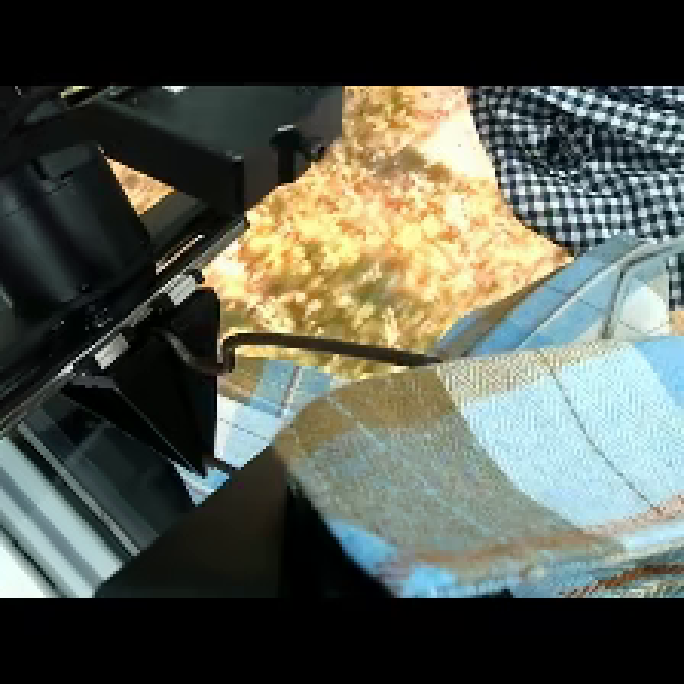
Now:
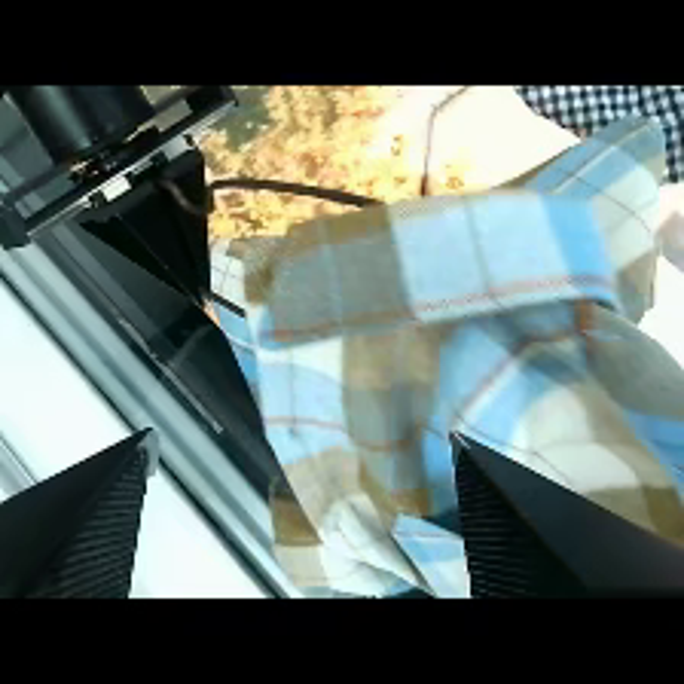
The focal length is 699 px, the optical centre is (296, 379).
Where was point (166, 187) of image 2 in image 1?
[178, 340]
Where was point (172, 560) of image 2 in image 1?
out of view
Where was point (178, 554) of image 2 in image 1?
out of view
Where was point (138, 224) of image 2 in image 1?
[139, 391]
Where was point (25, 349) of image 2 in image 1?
out of view
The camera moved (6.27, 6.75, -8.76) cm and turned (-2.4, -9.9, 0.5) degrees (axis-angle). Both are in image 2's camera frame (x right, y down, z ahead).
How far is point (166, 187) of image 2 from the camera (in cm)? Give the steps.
Match in image 1: (178, 340)
Lens distortion: small
Corrected for the turn = (178, 340) rotated by (2.4, 9.9, -0.5) degrees = (299, 312)
Shift in x = 299 - 166 = 133 px
Pixels from centre = 299 - 296 = 3 px
Depth = (focal length * move right - pixels from centre * move ahead) / shift = (699 * 6.27 - 3 * (-8.76)) / 133 = (4382.73 - (-26.28)) / 133 = 4409.01 / 133 = 33.2 cm
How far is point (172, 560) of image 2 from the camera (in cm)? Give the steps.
Match in image 1: out of view, so can't triangulate
Estimated depth ~ 52.0 cm
